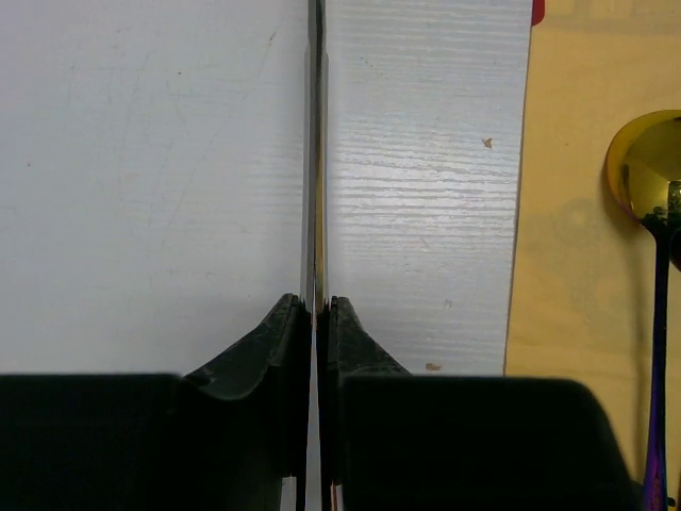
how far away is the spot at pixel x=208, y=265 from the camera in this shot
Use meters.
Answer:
Roughly 0.191 meters.
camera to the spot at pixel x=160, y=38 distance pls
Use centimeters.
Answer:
19.2 centimeters, roughly.
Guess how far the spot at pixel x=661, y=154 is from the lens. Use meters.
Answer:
Approximately 0.167 meters.
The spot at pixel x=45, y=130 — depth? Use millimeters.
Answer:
Somewhere near 195 millimeters.
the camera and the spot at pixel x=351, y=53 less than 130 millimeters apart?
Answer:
No.
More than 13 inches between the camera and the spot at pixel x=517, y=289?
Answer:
No.
